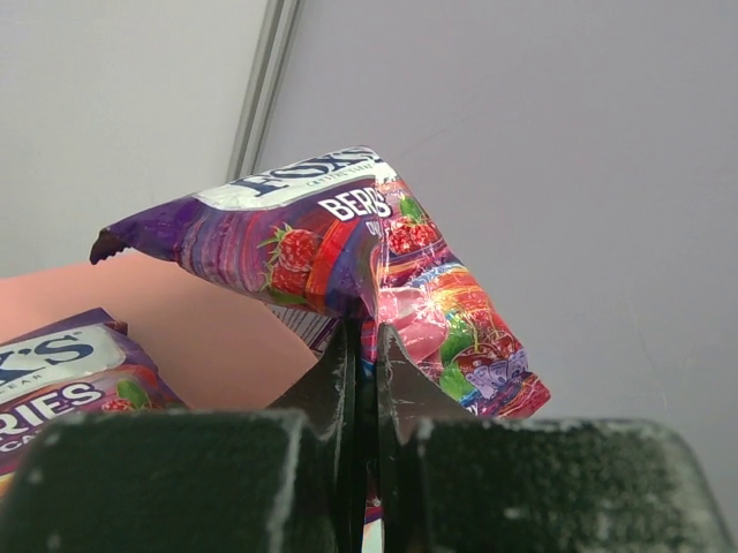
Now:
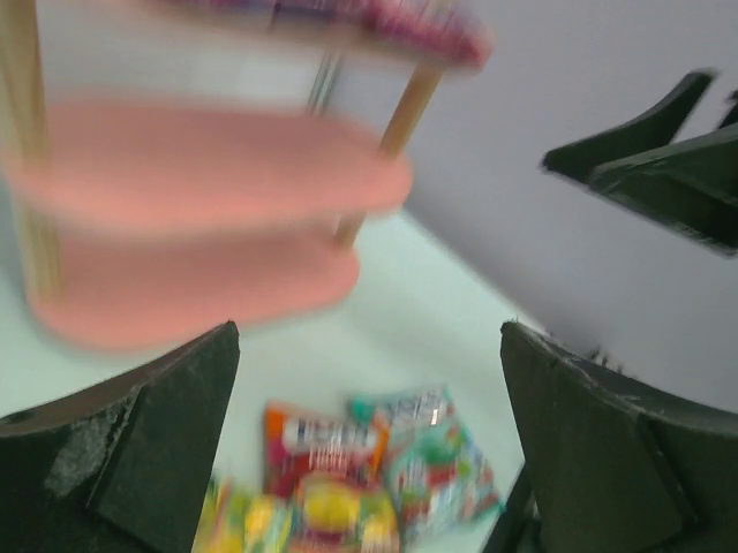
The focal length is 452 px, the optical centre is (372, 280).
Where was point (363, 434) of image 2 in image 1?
out of view
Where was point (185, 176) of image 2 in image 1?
out of view
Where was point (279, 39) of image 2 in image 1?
out of view
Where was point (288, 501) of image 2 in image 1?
out of view
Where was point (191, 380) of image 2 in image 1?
on the gripper
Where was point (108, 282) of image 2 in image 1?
out of view
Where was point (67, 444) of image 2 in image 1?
on the gripper
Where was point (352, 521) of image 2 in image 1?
out of view
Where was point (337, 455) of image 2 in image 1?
out of view
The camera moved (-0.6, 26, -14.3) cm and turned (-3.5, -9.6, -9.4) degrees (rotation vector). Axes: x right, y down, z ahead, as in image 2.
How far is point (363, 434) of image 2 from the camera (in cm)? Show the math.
Same point in image 1: out of view, so can't triangulate
Estimated depth ≈ 46.3 cm
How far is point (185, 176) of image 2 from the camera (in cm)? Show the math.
Same point in image 1: out of view, so can't triangulate
Estimated depth ≈ 38.7 cm
